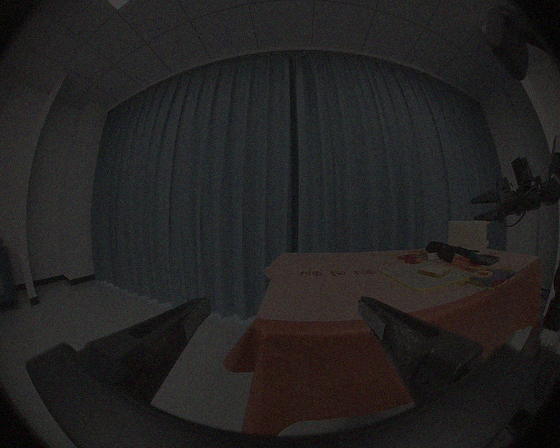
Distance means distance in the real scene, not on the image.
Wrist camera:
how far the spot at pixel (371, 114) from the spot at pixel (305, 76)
The spot at pixel (371, 114) and the spot at pixel (305, 76) are 29.9 in apart.
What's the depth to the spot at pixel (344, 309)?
The distance from the camera to the spot at pixel (344, 309) is 9.9 in.
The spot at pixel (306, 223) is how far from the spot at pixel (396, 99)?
A straight line from the spot at pixel (396, 99) to the spot at pixel (306, 223) would be 63.8 in long.
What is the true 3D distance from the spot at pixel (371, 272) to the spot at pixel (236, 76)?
A string stretched from the spot at pixel (371, 272) to the spot at pixel (236, 76) would measure 81.4 in.
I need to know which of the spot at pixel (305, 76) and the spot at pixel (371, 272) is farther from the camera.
Of the spot at pixel (305, 76) and the spot at pixel (371, 272), the one with the larger depth is the spot at pixel (305, 76).
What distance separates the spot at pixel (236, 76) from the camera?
Looking through the camera, the spot at pixel (236, 76) is about 50.4 in away.
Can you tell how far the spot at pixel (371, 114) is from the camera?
The estimated depth of the spot at pixel (371, 114) from the camera is 46.1 in.
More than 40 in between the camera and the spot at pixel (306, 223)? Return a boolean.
True
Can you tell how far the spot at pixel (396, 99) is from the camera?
The z-distance from the camera to the spot at pixel (396, 99) is 44.4 in.
